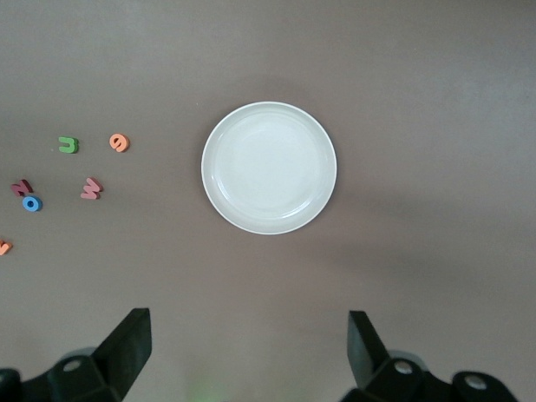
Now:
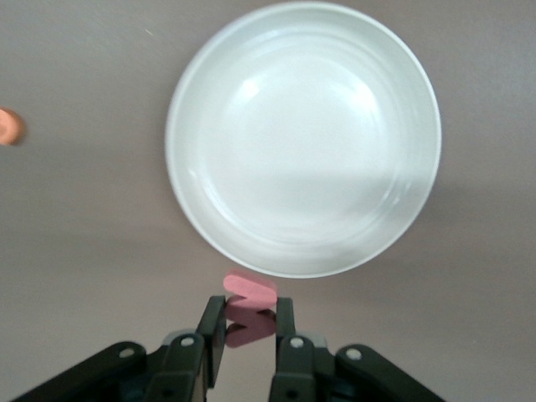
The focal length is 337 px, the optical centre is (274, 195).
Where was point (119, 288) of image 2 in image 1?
[166, 233]
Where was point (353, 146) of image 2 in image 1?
[295, 168]
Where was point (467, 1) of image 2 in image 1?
[357, 101]
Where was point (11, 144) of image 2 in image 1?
[122, 151]
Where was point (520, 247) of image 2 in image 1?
[387, 231]
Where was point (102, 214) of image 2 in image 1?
[163, 191]
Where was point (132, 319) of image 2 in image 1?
[171, 250]
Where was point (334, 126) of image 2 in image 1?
[286, 157]
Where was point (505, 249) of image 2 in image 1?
[378, 231]
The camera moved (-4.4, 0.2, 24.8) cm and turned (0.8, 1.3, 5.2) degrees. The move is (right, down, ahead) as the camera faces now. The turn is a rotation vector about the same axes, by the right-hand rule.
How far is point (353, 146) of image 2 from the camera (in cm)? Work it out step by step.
In image 1: (295, 168)
Lens distortion: small
Corrected for the turn = (295, 168) rotated by (-0.8, -1.3, -5.2) degrees = (285, 171)
Shift in x = 285 - 353 = -68 px
Pixels from centre = 285 - 274 = 11 px
Depth = (focal length × move right - pixels from centre × move ahead) / shift = (337 × (-4.4) - 11 × 24.8) / (-68) = (-1482.8 - 272.8) / (-68) = -1755.6 / (-68) = 25.8 cm
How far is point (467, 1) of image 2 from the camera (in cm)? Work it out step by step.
In image 1: (357, 101)
Lens distortion: small
Corrected for the turn = (357, 101) rotated by (-0.8, -1.3, -5.2) degrees = (340, 100)
Shift in x = 340 - 467 = -127 px
Pixels from centre = 340 - 274 = 66 px
Depth = (focal length × move right - pixels from centre × move ahead) / shift = (337 × (-4.4) - 66 × 24.8) / (-127) = (-1482.8 - 1636.8) / (-127) = -3119.6 / (-127) = 24.6 cm
